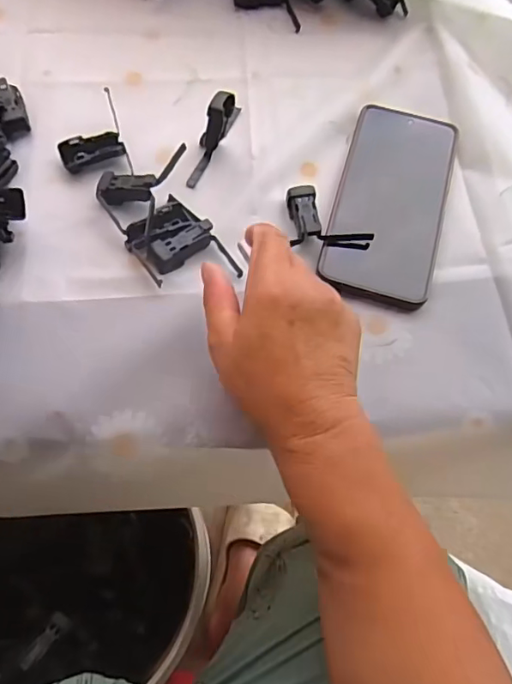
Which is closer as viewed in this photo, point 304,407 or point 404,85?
point 304,407

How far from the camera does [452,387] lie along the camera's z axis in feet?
1.126

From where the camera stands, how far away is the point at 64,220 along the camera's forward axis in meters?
0.372

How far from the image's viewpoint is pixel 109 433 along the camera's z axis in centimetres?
31.7

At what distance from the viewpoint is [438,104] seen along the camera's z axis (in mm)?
438

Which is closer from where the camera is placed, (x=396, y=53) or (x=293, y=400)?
(x=293, y=400)

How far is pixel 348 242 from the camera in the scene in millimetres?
378

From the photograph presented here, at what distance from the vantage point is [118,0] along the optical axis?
461 mm

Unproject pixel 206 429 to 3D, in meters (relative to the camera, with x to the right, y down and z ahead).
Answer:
(-0.032, 0.056, 0.329)

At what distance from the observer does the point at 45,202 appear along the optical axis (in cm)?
37.4

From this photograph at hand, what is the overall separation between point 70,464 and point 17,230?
16.9 cm

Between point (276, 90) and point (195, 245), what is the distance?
16.3 centimetres

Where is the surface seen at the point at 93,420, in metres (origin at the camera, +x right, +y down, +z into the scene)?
(-0.101, 0.049, 0.315)

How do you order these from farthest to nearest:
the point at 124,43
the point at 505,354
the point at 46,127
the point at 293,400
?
1. the point at 124,43
2. the point at 46,127
3. the point at 505,354
4. the point at 293,400

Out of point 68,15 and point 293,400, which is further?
point 68,15

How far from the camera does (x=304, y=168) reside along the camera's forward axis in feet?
1.332

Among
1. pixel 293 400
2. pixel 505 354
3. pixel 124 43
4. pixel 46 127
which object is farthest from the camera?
pixel 124 43

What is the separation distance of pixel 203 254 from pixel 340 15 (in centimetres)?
27.7

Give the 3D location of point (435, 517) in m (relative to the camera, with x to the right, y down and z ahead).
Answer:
(0.283, 0.279, 0.849)

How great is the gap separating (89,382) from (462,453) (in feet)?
0.788

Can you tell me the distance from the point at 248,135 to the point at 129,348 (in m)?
0.201

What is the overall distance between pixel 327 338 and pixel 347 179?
0.570ft

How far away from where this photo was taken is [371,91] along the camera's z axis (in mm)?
436
